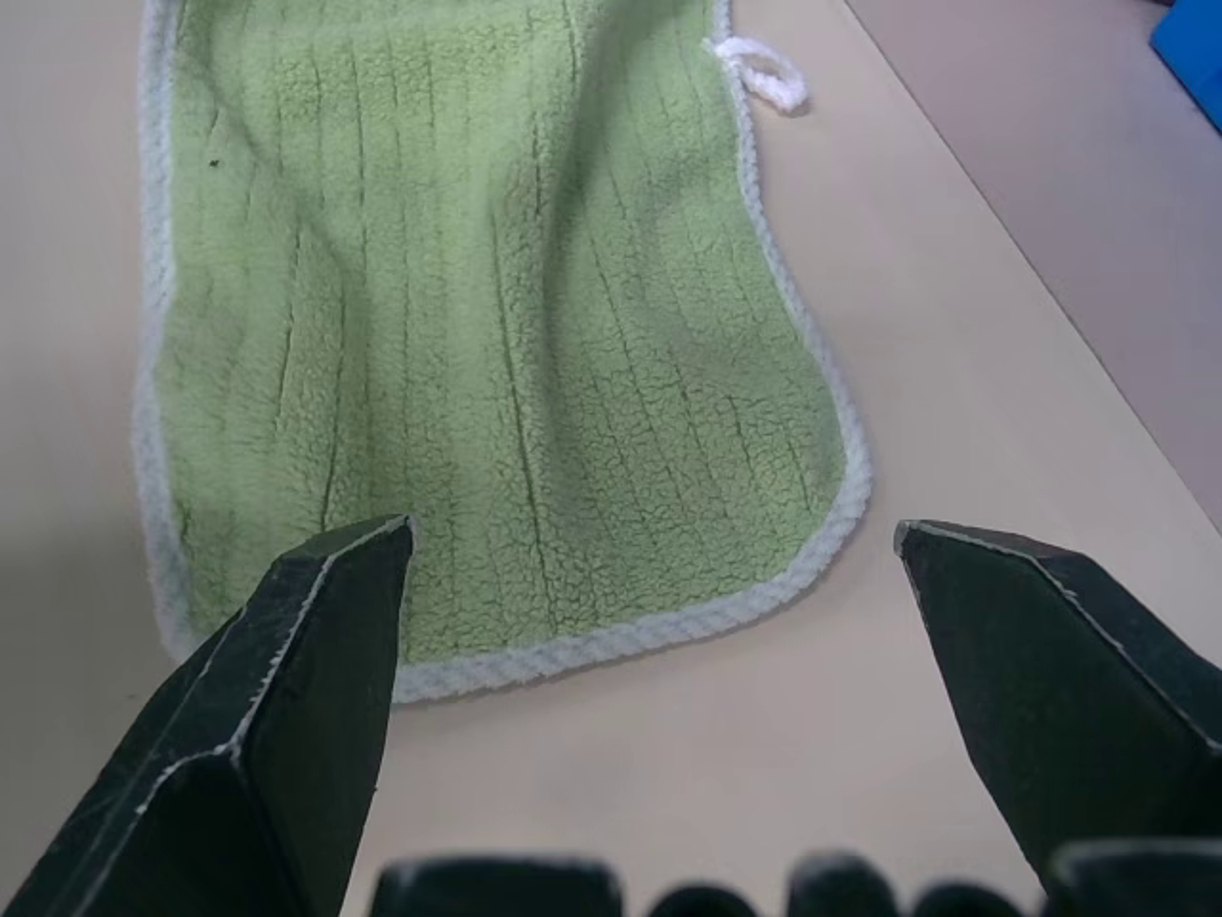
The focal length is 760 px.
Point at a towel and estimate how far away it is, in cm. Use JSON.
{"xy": [468, 287], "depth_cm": 21.9}
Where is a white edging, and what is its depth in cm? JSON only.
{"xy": [510, 667], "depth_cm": 18.1}
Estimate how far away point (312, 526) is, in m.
0.182
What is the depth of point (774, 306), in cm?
24.8
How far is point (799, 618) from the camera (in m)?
0.204
